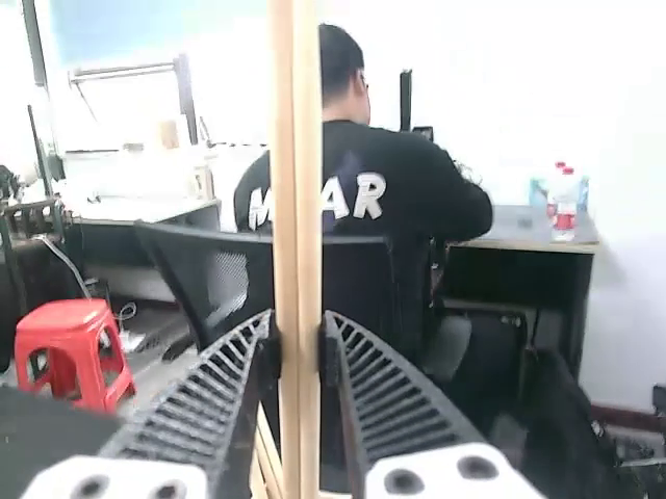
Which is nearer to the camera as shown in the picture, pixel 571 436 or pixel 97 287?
pixel 571 436

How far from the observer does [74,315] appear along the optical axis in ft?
5.096

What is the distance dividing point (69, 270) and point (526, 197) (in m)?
1.760

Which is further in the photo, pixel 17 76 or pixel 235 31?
pixel 17 76

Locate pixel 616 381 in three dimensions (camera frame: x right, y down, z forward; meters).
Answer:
(0.911, 0.437, 1.492)

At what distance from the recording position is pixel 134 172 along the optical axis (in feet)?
7.171

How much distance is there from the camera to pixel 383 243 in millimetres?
625

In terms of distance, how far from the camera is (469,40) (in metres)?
1.454

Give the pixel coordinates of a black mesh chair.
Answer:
[208, 276]

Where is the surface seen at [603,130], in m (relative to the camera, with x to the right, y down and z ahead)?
(0.788, -0.321, 1.357)

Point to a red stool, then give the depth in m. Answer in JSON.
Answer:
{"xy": [66, 338], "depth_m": 1.481}

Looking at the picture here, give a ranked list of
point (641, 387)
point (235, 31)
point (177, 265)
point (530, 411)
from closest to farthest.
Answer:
point (177, 265) < point (530, 411) < point (641, 387) < point (235, 31)

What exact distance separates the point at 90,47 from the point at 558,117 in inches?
75.52

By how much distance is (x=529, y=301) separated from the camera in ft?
4.425

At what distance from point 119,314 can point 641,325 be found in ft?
6.764

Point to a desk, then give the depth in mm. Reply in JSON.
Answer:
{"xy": [541, 241], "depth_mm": 1195}

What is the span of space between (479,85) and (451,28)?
7.71 inches

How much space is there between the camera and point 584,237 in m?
1.204

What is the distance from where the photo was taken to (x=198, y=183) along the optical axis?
2.042m

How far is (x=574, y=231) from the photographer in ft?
4.103
